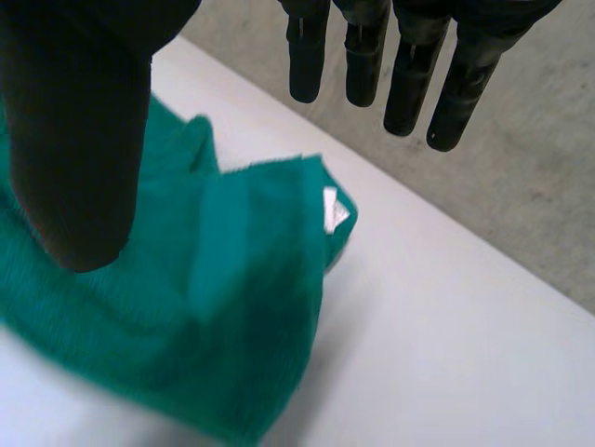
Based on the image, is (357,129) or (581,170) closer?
(581,170)

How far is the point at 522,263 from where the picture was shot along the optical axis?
23.59 inches

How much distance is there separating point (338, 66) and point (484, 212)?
370 mm

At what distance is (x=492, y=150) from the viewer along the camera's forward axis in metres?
0.582

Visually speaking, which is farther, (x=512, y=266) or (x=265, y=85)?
(x=265, y=85)

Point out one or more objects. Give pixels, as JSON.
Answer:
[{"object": "label", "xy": [331, 210]}, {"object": "towel", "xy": [214, 316]}]

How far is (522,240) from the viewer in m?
0.590

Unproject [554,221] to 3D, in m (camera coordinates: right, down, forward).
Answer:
(0.401, 0.001, 0.559)

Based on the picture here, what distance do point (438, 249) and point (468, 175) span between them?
15.4 centimetres

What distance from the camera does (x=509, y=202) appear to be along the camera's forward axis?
1.924 ft

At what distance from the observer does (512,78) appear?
1.786 feet

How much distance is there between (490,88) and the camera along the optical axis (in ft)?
1.847

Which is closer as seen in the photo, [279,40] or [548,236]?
[548,236]

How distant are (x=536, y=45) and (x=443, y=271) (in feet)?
1.149

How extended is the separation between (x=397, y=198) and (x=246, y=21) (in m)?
0.497

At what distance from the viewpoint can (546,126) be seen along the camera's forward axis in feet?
1.760

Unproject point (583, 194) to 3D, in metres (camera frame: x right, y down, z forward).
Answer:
(0.424, -0.039, 0.532)

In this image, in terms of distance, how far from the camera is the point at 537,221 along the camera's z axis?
0.572m
